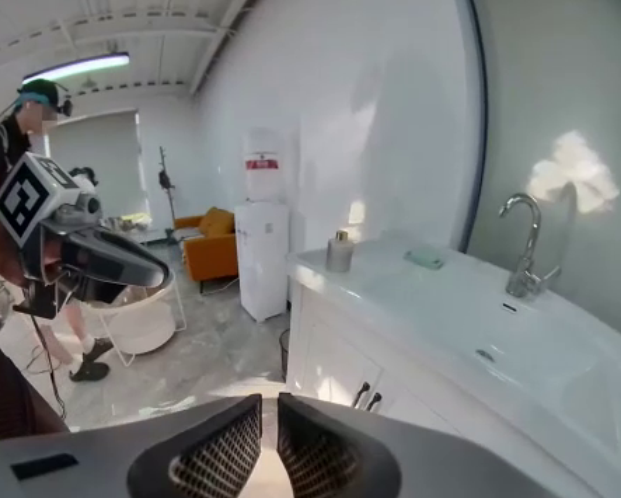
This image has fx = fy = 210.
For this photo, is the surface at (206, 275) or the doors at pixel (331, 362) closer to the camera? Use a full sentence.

Of the doors at pixel (331, 362) and the surface at (206, 275), the one nearer the lens is the doors at pixel (331, 362).

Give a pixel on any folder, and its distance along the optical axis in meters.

This photo doesn't show any folder.

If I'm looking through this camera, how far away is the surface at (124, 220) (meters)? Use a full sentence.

Along the camera's viewing axis, the surface at (124, 220) is 2.97 metres out.

